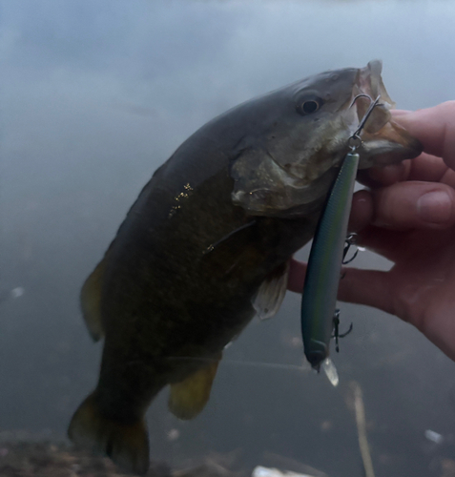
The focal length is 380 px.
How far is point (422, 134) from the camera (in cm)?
17.7
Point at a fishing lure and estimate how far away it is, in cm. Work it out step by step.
Position in the image: (330, 263)
Edges: (313, 366), (361, 94)
Apparent size = √((361 - 313)² + (366 - 94)²) = 276 px
Real size ≈ 10.9 cm
Depth = focal length · real size / apparent size = 380 · 10.9 / 276 = 15.0 cm
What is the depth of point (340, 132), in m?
0.166
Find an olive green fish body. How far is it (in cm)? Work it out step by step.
Position in the image: (217, 248)
Edges: (74, 440), (375, 62)
Apparent size = √((375 - 74)² + (440 - 62)²) = 483 px
Real size ≈ 25.0 cm
Depth = focal length · real size / apparent size = 380 · 25.0 / 483 = 19.7 cm
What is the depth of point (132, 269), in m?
0.206
